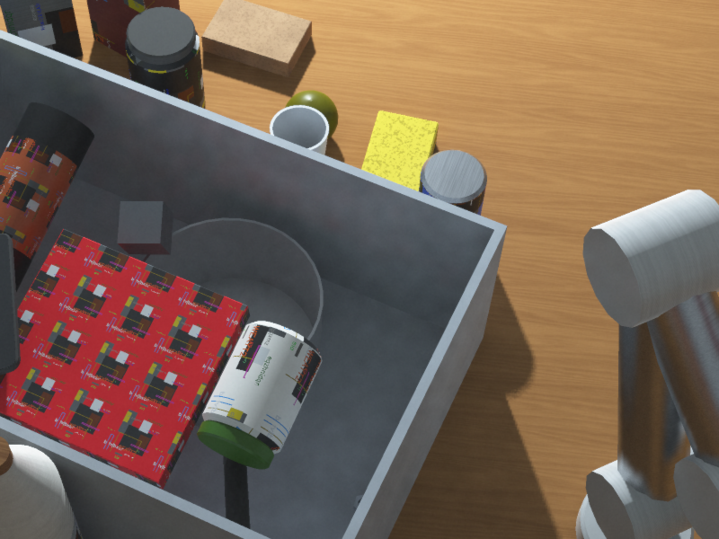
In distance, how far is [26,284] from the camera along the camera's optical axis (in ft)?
5.080

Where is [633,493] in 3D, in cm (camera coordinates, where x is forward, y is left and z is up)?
(127.9, -25.5, -20.9)

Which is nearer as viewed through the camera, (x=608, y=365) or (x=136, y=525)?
(x=136, y=525)

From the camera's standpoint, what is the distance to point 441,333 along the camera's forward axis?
1.531m

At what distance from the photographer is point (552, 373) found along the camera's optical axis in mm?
1512

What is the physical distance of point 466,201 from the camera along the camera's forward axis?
1.503 meters

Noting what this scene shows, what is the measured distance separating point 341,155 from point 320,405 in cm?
34.2

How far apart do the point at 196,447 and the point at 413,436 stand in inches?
10.95

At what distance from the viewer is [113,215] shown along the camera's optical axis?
5.261 feet

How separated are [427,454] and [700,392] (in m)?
0.382

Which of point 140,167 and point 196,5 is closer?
point 140,167

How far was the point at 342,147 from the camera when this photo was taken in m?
1.672

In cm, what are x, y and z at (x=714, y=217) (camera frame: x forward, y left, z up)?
(110.7, -28.7, 4.2)

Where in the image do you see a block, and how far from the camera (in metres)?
(145,227), 1.400 metres

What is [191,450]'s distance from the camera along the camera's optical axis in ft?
4.739

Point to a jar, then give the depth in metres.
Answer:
(166, 54), 1.559 metres

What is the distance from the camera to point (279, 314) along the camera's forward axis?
1533mm

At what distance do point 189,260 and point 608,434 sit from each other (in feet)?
1.616

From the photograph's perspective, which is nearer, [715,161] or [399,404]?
[399,404]
